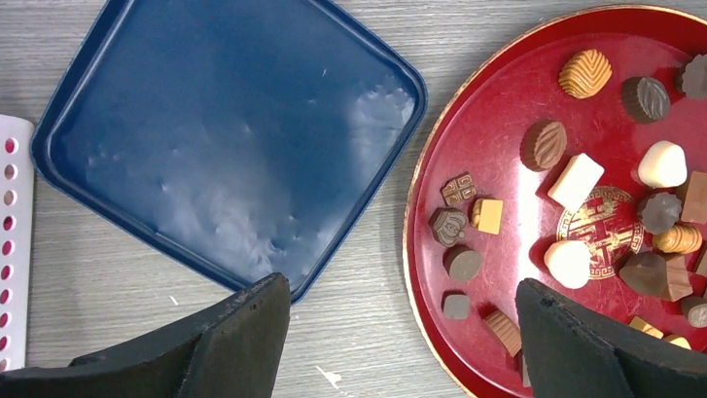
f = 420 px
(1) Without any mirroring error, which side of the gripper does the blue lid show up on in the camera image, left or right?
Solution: Left.
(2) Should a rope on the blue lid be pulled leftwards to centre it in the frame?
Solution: No.
